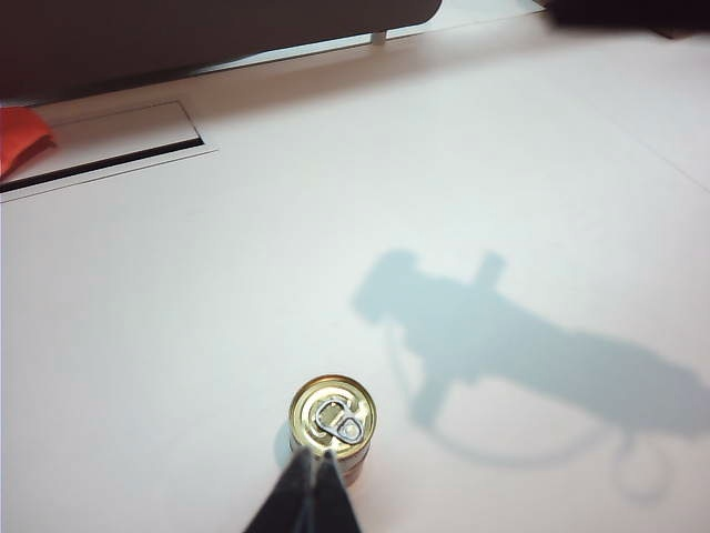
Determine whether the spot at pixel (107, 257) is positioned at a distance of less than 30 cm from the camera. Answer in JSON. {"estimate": false}
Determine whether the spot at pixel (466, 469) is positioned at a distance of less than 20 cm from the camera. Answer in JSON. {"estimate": false}
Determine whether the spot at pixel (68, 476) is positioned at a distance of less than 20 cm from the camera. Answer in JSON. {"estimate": false}
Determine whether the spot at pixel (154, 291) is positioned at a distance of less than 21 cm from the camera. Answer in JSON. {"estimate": false}
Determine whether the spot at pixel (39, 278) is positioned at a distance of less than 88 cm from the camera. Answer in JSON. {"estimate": true}
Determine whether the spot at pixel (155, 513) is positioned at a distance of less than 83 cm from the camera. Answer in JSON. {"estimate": true}
